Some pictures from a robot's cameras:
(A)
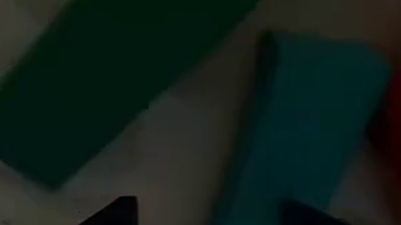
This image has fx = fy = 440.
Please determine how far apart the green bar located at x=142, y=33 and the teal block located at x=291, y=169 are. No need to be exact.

0.05 m

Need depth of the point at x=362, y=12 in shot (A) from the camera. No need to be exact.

0.10 m

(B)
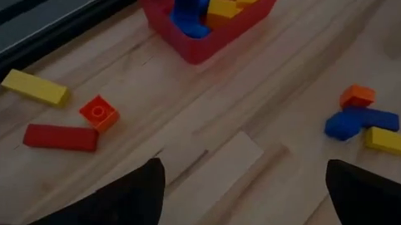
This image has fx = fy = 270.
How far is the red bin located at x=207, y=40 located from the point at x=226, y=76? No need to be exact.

0.06 m

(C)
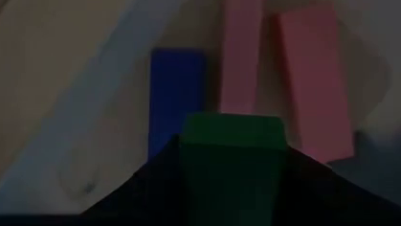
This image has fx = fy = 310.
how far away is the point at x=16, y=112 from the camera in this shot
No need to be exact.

0.17 m

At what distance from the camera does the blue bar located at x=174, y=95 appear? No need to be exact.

0.14 m

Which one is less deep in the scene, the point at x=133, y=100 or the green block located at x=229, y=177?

The green block located at x=229, y=177

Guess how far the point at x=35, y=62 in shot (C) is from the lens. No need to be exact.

0.16 m

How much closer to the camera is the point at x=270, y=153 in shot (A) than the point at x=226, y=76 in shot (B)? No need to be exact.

0.27 m

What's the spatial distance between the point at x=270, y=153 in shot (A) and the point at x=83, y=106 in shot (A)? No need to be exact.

0.04 m

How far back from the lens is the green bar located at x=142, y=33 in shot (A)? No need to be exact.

0.09 m

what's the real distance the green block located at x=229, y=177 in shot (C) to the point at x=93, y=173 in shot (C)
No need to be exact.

0.12 m

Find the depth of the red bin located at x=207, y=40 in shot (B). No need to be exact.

0.34 m

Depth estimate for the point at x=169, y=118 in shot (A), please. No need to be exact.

0.11 m

